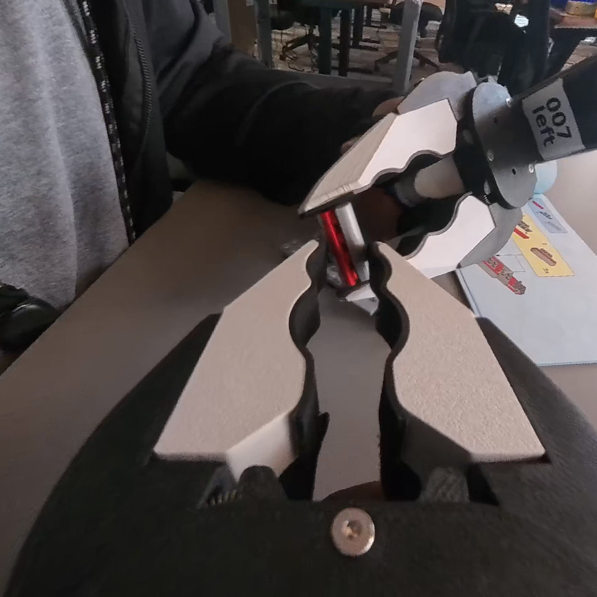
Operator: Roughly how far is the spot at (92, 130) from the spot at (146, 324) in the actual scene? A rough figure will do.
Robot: 13 centimeters
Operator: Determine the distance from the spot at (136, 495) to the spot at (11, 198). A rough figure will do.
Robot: 22 centimeters
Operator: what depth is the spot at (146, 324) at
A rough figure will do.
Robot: 25 centimeters
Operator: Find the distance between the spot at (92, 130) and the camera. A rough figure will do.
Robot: 25 centimeters
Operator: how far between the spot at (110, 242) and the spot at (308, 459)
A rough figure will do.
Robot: 22 centimeters
